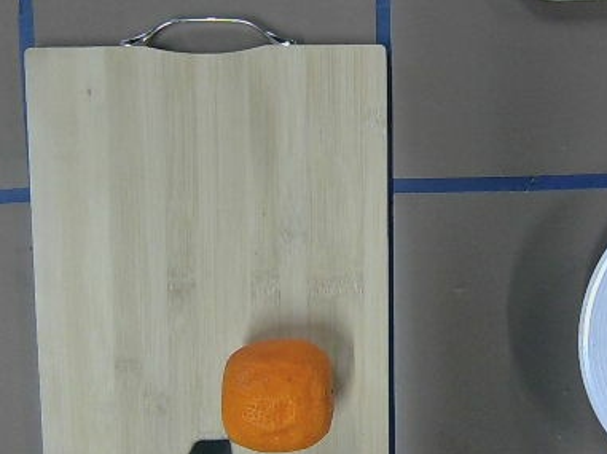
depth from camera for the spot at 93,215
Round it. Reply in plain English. Maybe 51cm.
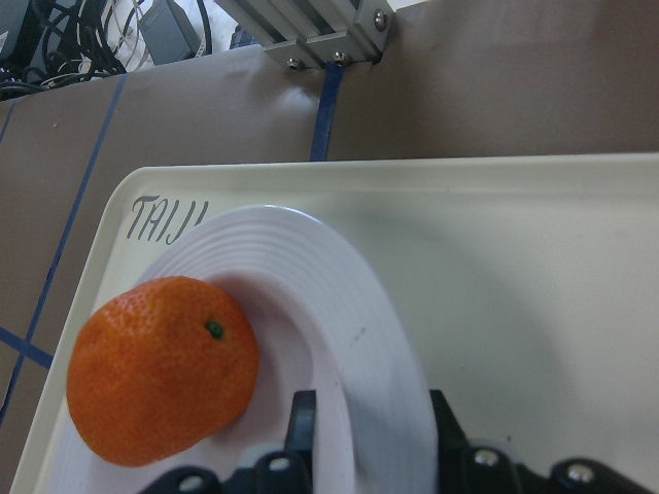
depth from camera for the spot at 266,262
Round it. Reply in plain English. Maybe 18cm.
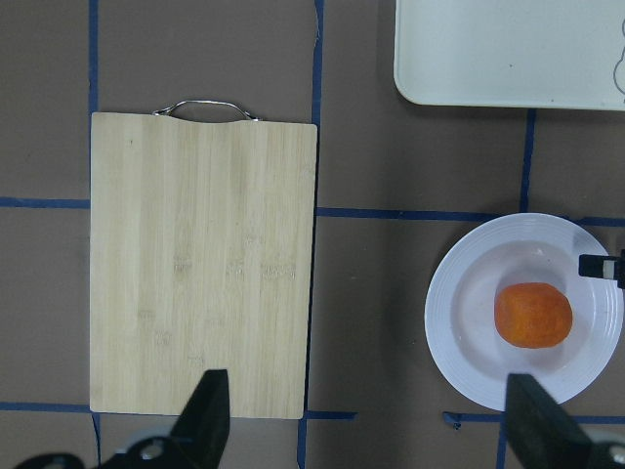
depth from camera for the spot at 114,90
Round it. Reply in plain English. Maybe 50cm.
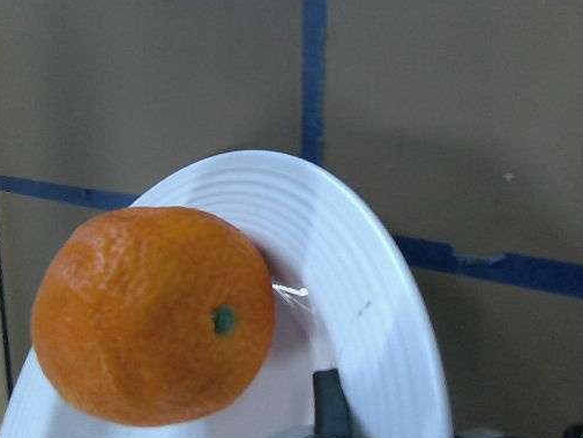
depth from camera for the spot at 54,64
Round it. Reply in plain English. Maybe 28cm.
